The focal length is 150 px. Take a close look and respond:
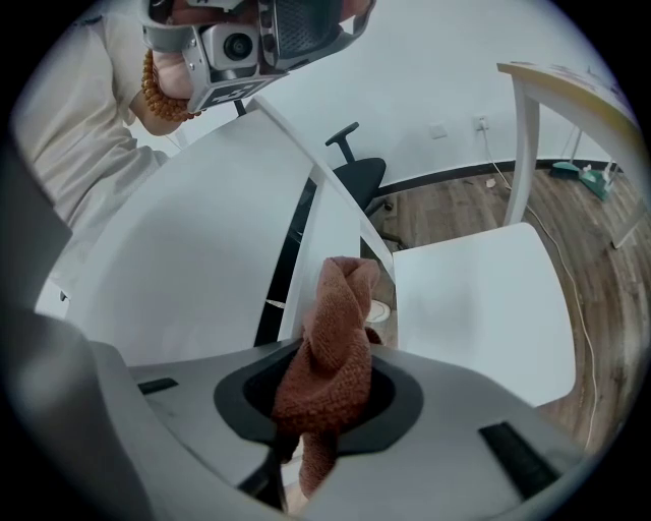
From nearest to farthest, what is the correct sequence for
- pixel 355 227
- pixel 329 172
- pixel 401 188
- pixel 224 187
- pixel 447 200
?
1. pixel 224 187
2. pixel 329 172
3. pixel 355 227
4. pixel 447 200
5. pixel 401 188

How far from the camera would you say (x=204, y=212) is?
0.08 meters

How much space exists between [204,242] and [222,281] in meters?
0.03

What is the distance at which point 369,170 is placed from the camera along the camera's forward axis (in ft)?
2.09

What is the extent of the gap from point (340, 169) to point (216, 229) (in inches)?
35.44

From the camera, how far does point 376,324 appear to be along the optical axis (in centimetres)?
72.5

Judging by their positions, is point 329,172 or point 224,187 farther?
point 329,172

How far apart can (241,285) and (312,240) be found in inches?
3.32

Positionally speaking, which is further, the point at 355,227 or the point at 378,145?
the point at 378,145

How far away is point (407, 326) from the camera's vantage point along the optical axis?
1.041 ft

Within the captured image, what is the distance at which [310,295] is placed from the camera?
0.452 ft

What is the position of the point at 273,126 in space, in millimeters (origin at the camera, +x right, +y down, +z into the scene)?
(-59, -155, 140)

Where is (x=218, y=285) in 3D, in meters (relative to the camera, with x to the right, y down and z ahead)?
(-0.067, 0.015, 0.085)

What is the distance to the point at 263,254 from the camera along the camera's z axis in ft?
0.37

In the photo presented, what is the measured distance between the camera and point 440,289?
0.982ft

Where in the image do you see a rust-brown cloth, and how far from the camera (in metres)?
(331,336), 0.082 metres

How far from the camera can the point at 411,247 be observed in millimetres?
809

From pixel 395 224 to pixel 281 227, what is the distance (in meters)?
0.98
